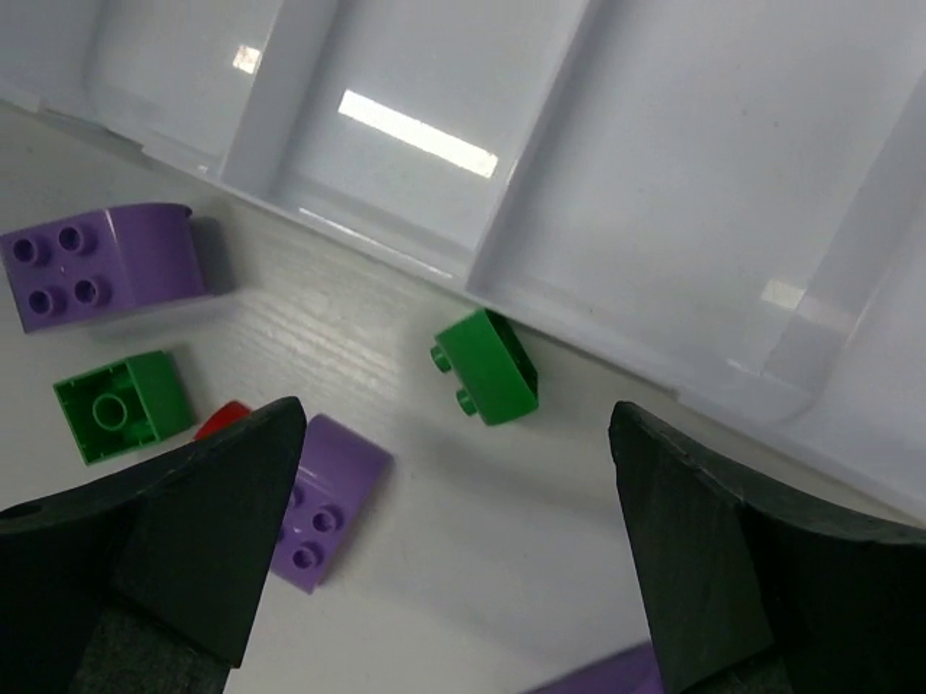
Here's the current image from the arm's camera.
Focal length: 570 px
For a grab at the centre of this view, which way should the robot correct to get the green brick @ (123, 405), left or right? Left
Which way, left or right, should you tell someone standing in front of the camera and facing it to turn so the green brick @ (123, 405) is straight ahead? Right
